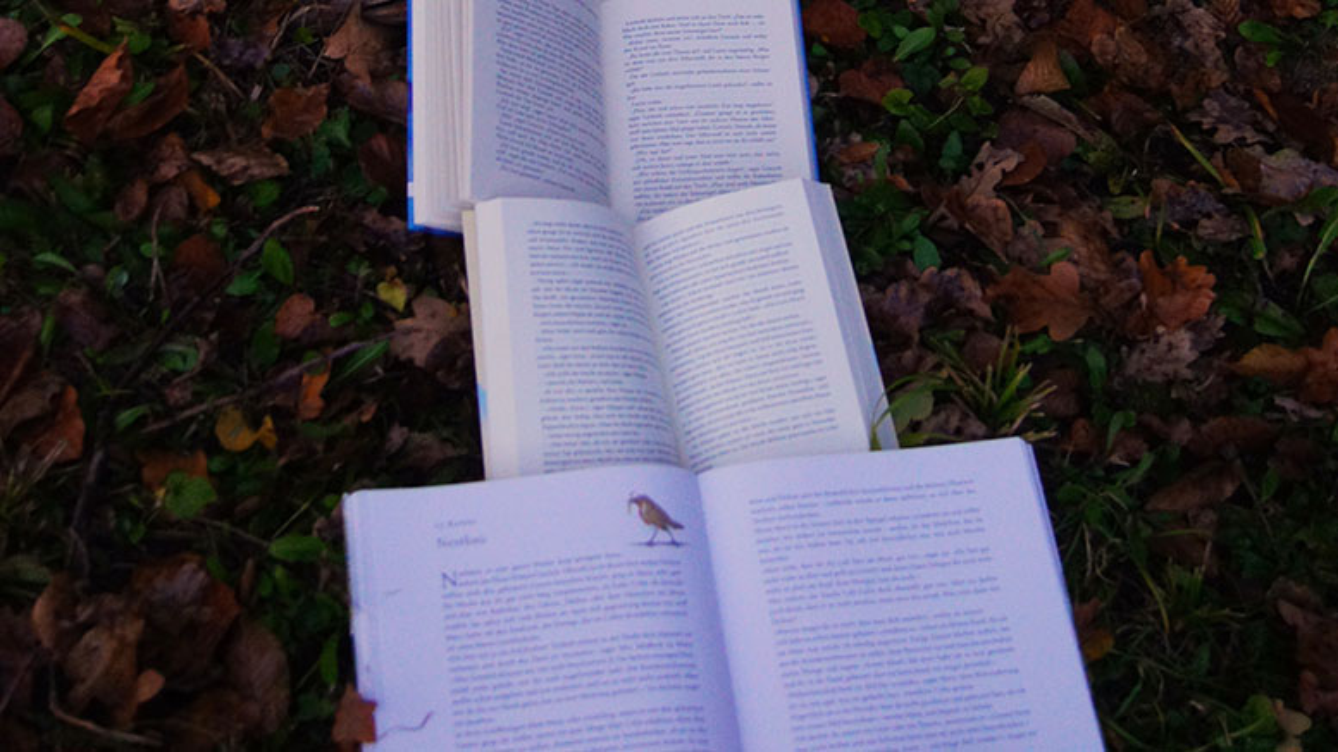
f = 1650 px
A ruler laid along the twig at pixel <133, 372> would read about 0.24 m.
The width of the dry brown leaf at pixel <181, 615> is 0.07 m.
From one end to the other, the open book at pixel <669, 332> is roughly 0.24 m.
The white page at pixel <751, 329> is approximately 0.11 m in width.
